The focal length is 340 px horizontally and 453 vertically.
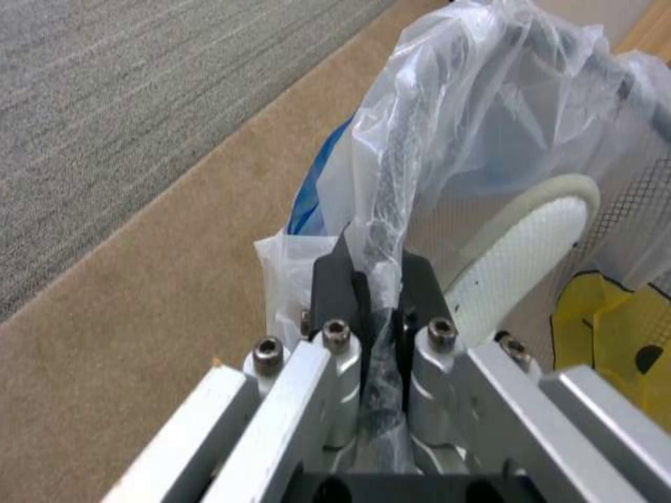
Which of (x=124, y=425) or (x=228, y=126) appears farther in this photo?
(x=228, y=126)

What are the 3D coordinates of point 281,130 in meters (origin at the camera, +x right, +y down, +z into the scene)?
(-0.113, -0.188, 0.681)

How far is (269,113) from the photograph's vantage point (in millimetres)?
693

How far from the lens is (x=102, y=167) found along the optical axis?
21.21 inches

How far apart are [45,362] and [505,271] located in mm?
508

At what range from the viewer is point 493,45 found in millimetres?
140

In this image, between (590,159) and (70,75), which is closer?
(590,159)

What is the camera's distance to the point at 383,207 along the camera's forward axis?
0.386 feet

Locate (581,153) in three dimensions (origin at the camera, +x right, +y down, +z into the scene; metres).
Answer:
(0.125, -0.040, 0.175)

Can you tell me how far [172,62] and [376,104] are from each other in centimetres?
68.7

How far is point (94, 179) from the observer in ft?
1.728

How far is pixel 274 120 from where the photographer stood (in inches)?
27.04

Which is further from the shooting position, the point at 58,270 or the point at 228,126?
the point at 228,126

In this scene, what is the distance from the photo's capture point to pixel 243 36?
76.8 centimetres

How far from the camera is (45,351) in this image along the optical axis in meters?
0.413

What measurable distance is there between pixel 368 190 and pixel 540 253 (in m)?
0.122

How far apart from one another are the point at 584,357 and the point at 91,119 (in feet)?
2.319
